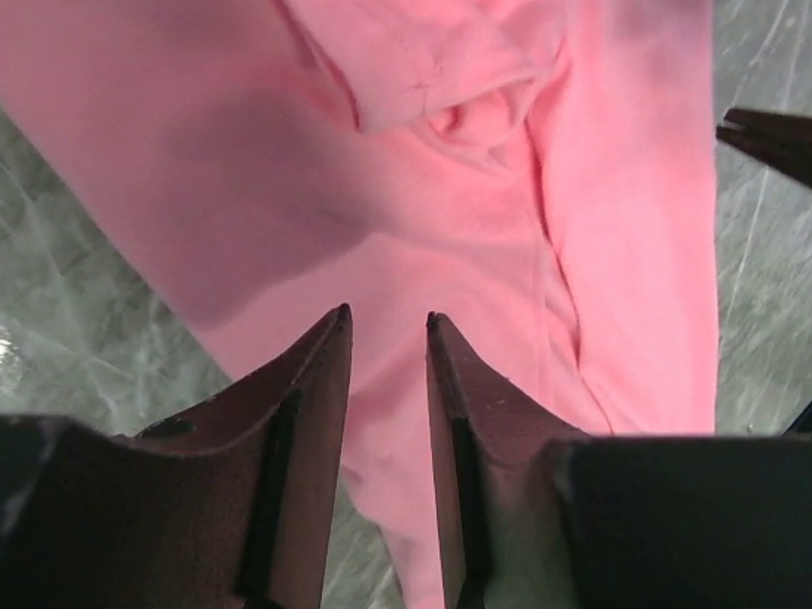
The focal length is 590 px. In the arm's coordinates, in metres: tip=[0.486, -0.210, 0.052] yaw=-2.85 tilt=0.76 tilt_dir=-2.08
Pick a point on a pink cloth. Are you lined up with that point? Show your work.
Pink cloth: pixel (404, 106)
Going straight down, the gripper lands at: (327, 278)
Gap right in the image ≈ 0.002 m
Gap up in the image ≈ 0.055 m
Image right, in the arm's axes = (cos(yaw), sin(yaw)) = (cos(-2.85), sin(-2.85)) = (-0.958, -0.287)
Image up, in the arm's axes = (-sin(yaw), cos(yaw)) = (0.287, -0.958)
Move = gap right × image right + gap up × image up = 0.002 × (-0.958, -0.287) + 0.055 × (0.287, -0.958) = (0.014, -0.053) m
Target = tip + move = (0.486, -0.210) + (0.014, -0.053) = (0.500, -0.263) m
Length of the move = √(0.014² + (-0.053)²) = 0.055 m
Lined up (within 0.02 m)? 0.055 ≥ 0.02, so no
